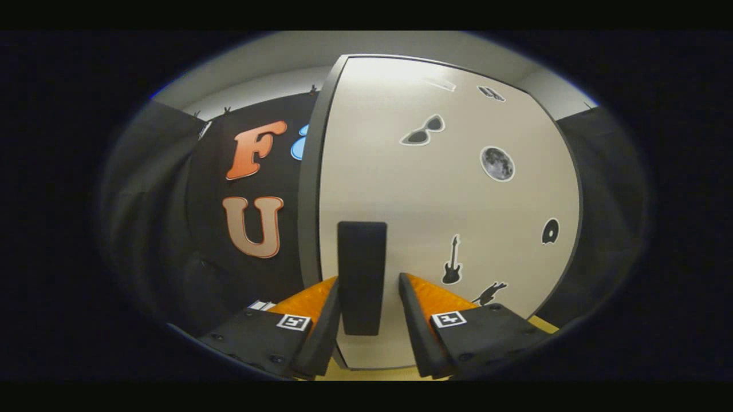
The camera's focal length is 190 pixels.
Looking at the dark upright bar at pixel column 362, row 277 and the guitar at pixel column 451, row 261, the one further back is the guitar.
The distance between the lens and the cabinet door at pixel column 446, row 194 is 13.5 centimetres.
